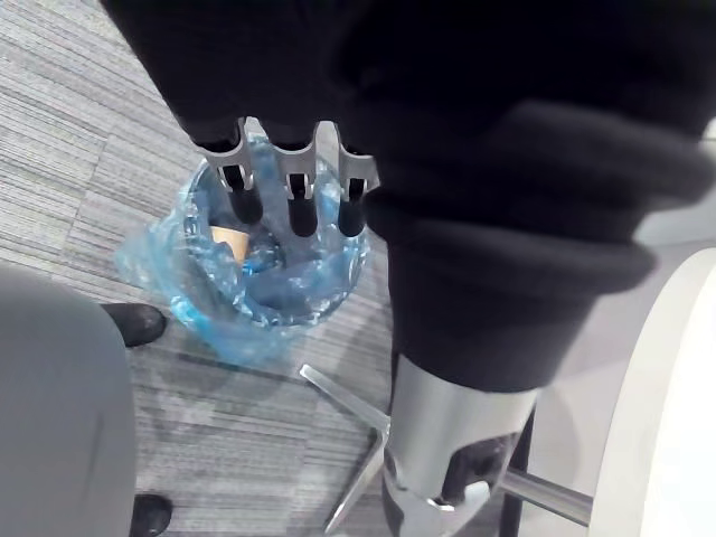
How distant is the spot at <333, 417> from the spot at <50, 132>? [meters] 0.658 meters.
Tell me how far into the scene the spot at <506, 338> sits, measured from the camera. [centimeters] 5.9 centimeters.
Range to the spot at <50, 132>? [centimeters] 48.1 centimeters.
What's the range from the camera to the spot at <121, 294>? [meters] 0.517 meters.
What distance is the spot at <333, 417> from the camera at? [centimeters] 68.5 centimeters.
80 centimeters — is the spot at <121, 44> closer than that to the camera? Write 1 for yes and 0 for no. 1
